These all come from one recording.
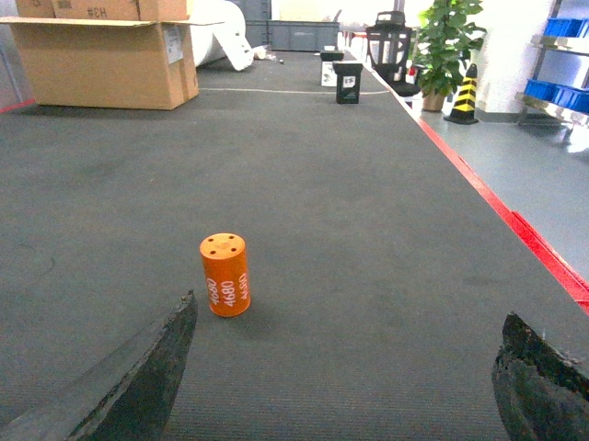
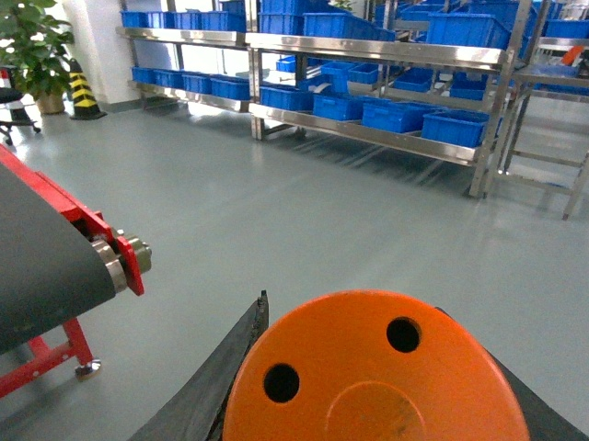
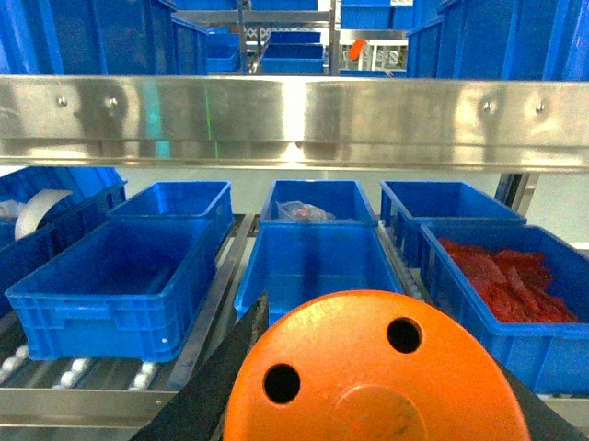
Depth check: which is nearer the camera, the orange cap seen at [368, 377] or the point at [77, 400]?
The orange cap seen at [368, 377]
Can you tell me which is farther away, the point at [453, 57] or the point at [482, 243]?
The point at [482, 243]
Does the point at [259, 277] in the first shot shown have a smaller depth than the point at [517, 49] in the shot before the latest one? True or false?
True
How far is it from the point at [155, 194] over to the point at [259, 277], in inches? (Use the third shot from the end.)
Approximately 12 inches
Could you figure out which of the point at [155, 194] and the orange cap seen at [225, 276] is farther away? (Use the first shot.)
The point at [155, 194]
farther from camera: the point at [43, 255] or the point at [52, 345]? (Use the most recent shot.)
The point at [43, 255]
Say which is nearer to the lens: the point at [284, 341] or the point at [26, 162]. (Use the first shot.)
The point at [284, 341]
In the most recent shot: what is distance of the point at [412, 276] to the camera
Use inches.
Approximately 43 inches
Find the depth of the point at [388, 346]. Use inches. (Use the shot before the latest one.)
Approximately 3 inches
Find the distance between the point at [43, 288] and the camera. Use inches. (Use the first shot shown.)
Approximately 17 inches
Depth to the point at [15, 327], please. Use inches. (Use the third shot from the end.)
Approximately 15 inches
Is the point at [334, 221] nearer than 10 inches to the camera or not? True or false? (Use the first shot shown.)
False
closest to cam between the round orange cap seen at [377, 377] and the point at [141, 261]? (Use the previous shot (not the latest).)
The round orange cap seen at [377, 377]
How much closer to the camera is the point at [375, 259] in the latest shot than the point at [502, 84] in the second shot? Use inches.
45 inches
